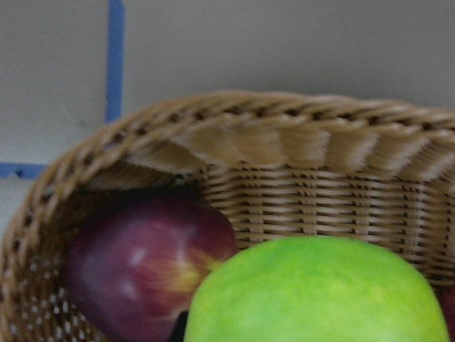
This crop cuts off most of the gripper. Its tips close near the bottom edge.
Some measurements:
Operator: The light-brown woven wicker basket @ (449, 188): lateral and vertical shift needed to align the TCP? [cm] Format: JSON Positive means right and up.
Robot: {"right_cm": 9.7, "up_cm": 3.8}
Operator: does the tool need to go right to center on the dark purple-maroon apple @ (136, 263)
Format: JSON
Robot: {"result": false}
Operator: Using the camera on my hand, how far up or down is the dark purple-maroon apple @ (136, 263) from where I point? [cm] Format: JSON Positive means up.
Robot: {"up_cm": 1.1}
